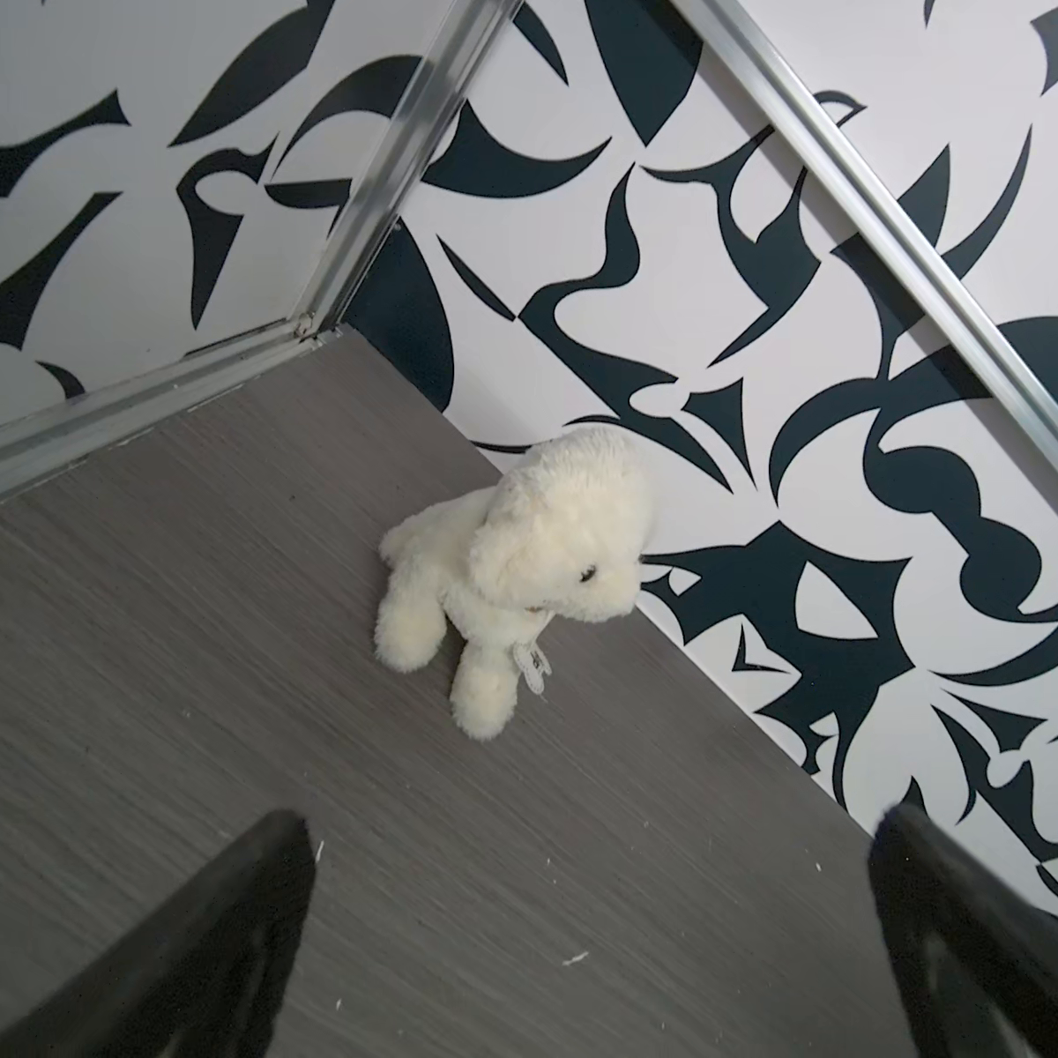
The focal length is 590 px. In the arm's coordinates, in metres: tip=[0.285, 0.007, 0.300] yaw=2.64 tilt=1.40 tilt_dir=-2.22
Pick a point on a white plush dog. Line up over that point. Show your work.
White plush dog: pixel (525, 566)
Spot straight below the gripper: below the image
Gap right in the image ≈ 0.062 m
Gap up in the image ≈ 0.189 m
Image right, in the arm's axes = (cos(yaw), sin(yaw)) = (cos(2.64), sin(2.64)) = (-0.877, 0.481)
Image up, in the arm's axes = (-sin(yaw), cos(yaw)) = (-0.481, -0.877)
Move = gap right × image right + gap up × image up = 0.062 × (-0.877, 0.481) + 0.189 × (-0.481, -0.877) = (-0.145, -0.136) m
Goal = tip + move = (0.285, 0.007) + (-0.145, -0.136) = (0.140, -0.129) m
Length of the move = √((-0.145)² + (-0.136)²) = 0.199 m
Lined up already (within 0.02 m)? 0.199 ≥ 0.02, so no
